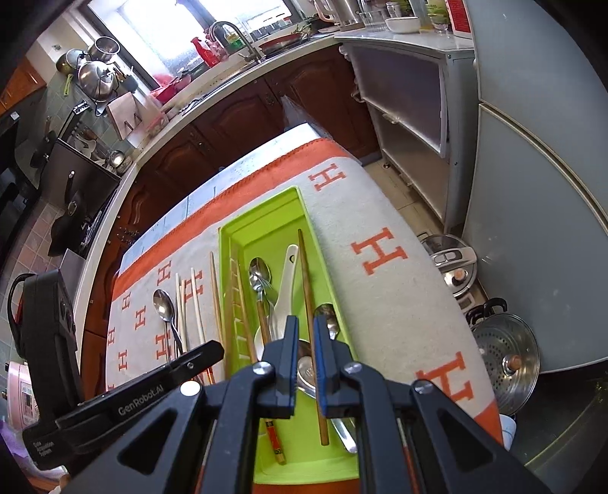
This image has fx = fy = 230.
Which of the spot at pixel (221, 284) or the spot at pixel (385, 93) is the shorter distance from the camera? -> The spot at pixel (221, 284).
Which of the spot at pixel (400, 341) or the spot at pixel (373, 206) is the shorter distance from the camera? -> The spot at pixel (400, 341).
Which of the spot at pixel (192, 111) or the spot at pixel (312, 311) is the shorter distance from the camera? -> The spot at pixel (312, 311).
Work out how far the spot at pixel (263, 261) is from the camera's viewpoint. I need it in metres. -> About 0.284 m.
